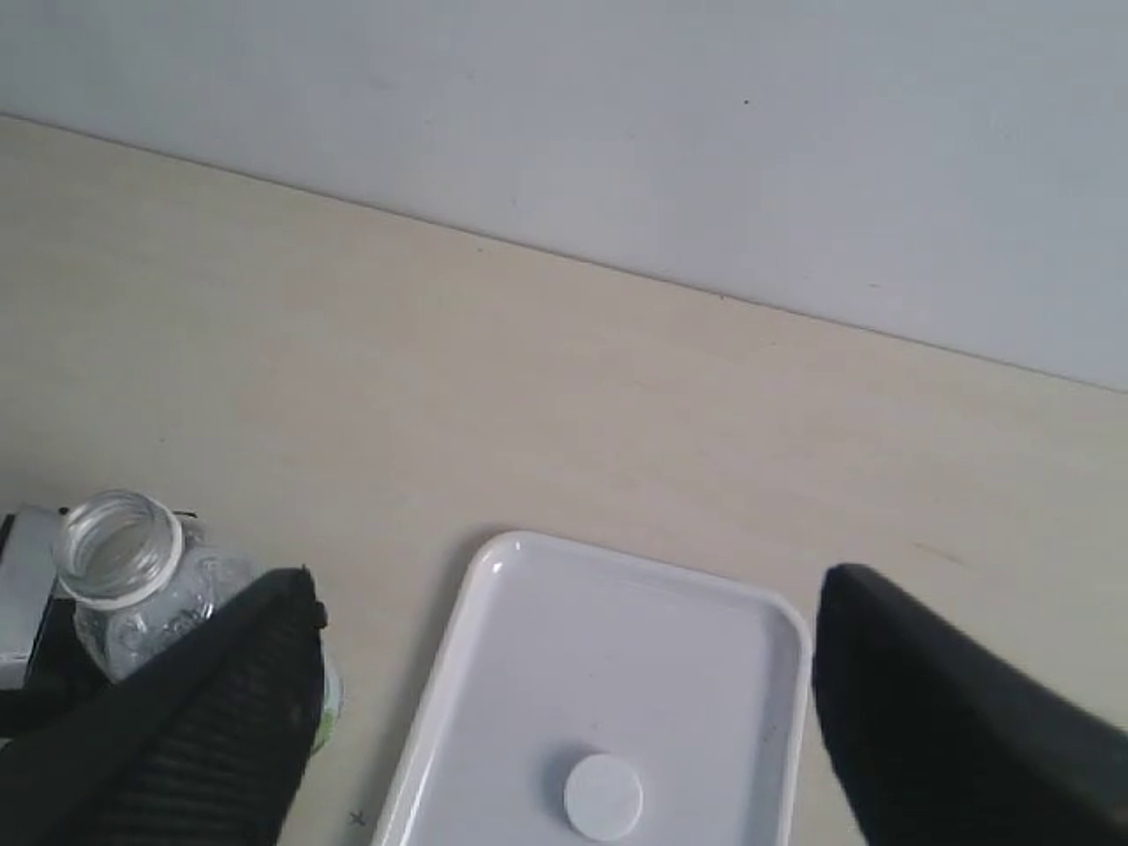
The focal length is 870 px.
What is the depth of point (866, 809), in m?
0.105
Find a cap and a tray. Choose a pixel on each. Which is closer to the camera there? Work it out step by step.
Cap: pixel (603, 799), depth: about 43.9 cm
Tray: pixel (670, 644), depth: about 48.7 cm
Compare the depths: 43.9 < 48.7
Answer: cap
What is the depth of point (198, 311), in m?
0.650
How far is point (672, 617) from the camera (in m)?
0.494
